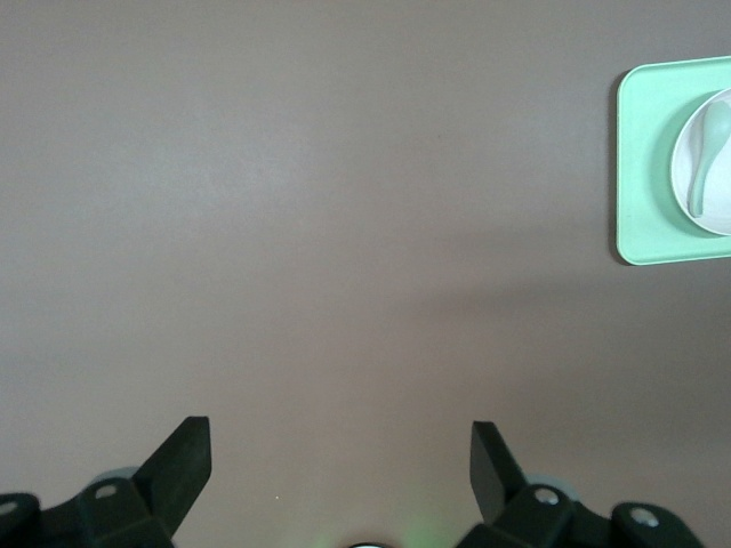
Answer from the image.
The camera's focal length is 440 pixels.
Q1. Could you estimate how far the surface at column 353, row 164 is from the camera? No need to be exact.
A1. approx. 0.60 meters

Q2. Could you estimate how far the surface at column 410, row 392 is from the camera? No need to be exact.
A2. approx. 0.66 meters

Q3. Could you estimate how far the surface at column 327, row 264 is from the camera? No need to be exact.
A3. approx. 0.63 meters

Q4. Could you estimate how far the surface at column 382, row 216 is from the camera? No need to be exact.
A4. approx. 0.62 meters

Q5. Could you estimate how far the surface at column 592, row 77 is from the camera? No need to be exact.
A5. approx. 0.59 meters

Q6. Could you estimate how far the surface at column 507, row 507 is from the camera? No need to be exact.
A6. approx. 0.10 meters

